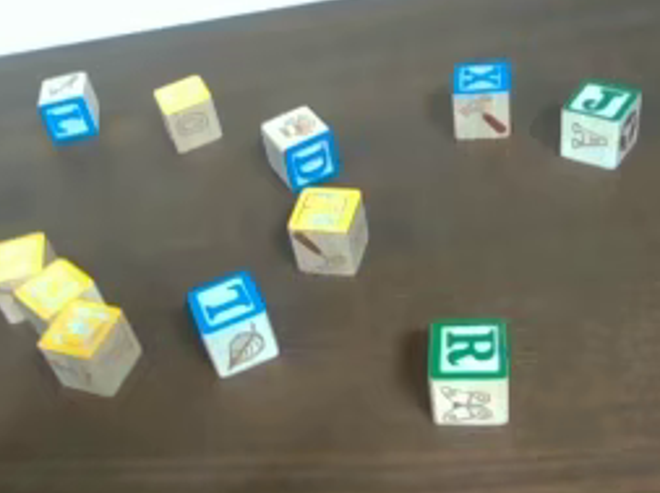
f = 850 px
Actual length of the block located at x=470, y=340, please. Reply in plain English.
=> About 4.2 cm.
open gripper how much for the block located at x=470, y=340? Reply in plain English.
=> 3.0 cm, roughly.
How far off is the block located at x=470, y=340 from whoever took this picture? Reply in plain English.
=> The camera is 33.8 cm from the block located at x=470, y=340.
